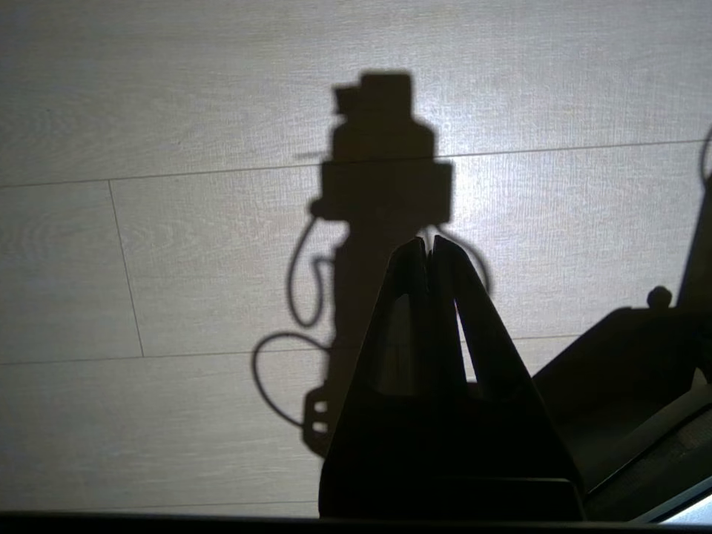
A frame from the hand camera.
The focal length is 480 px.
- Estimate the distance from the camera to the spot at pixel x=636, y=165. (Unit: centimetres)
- 46.3 centimeters.
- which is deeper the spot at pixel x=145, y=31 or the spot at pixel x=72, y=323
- The spot at pixel x=72, y=323.
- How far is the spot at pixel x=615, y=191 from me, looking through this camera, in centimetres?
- 47.1 centimeters.
